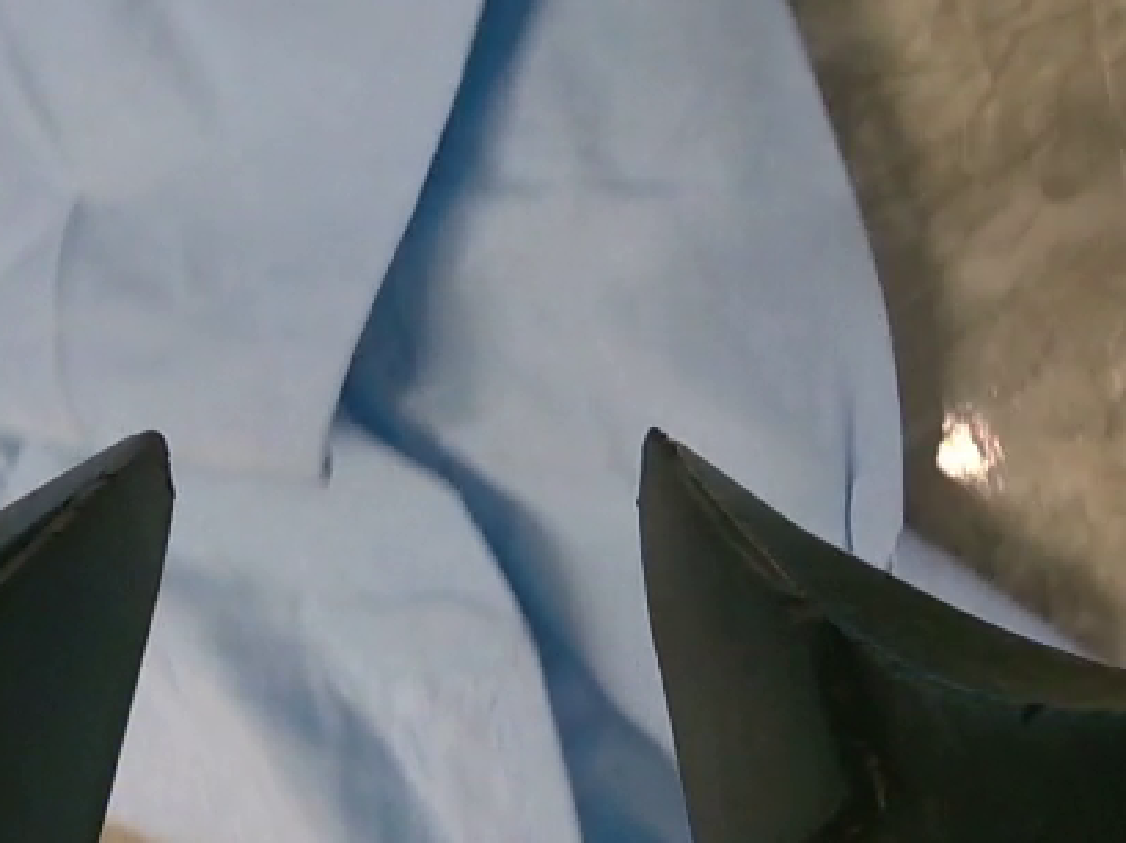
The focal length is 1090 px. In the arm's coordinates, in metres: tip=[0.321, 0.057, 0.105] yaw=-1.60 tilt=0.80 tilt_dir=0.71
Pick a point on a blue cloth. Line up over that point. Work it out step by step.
Blue cloth: pixel (309, 95)
Spot straight below the gripper: (639, 326)
Error right in the picture ≈ -0.066 m
Error up in the picture ≈ 0.041 m
Picture right, in the arm's axes = (cos(yaw), sin(yaw)) = (cos(-1.60), sin(-1.60)) = (-0.029, -1.000)
Picture up, in the arm's axes = (-sin(yaw), cos(yaw)) = (1.000, -0.029)
Move = error right × picture right + error up × picture up = -0.066 × (-0.029, -1.000) + 0.041 × (1.000, -0.029) = (0.043, 0.065) m
New position = tip + move = (0.321, 0.057) + (0.043, 0.065) = (0.364, 0.122) m
Distance to move = √(0.043² + 0.065²) = 0.078 m
Already lined up (within 0.02 m)? 0.078 ≥ 0.02, so no
